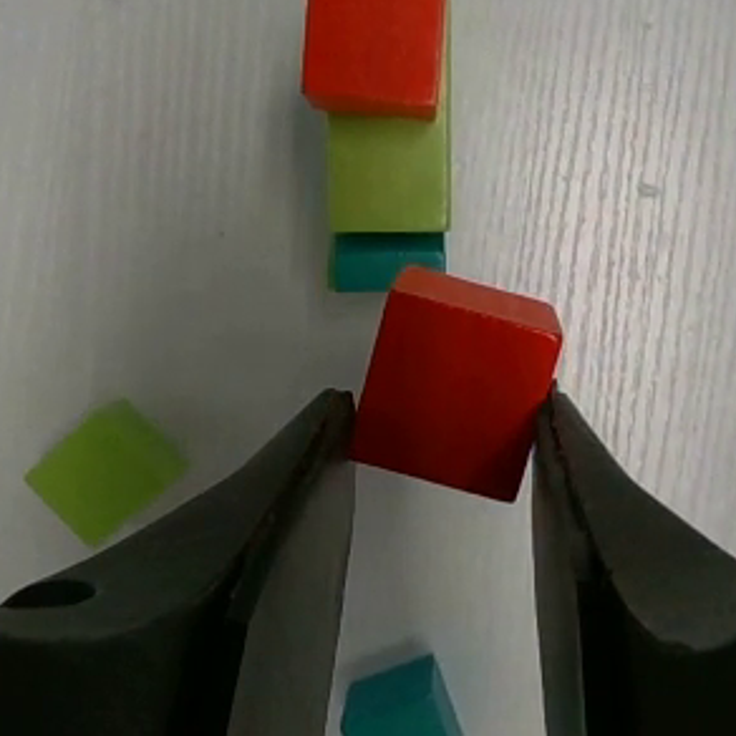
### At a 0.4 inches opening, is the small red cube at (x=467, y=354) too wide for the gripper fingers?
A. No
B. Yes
B

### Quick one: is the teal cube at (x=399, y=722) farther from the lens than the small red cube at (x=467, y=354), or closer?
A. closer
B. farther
B

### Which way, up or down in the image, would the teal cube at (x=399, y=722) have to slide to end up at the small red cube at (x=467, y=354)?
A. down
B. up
B

